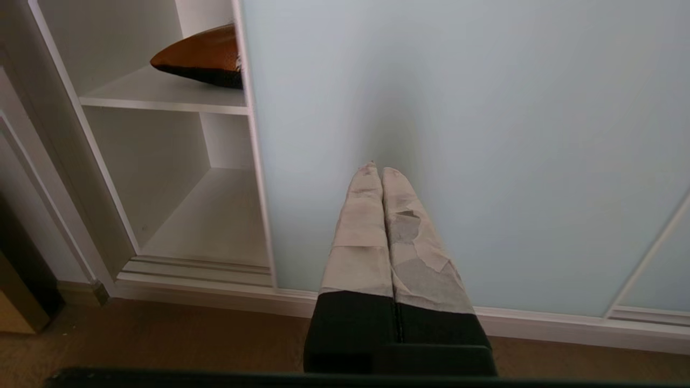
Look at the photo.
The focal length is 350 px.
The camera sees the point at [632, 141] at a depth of 59.2 centimetres.
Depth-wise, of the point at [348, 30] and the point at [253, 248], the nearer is the point at [348, 30].
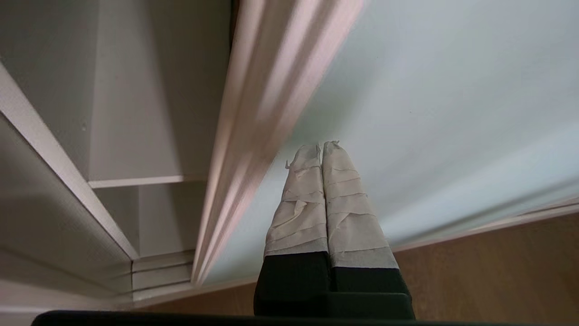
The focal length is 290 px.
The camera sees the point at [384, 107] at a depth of 19.3 centimetres.
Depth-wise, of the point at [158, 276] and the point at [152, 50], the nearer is the point at [152, 50].
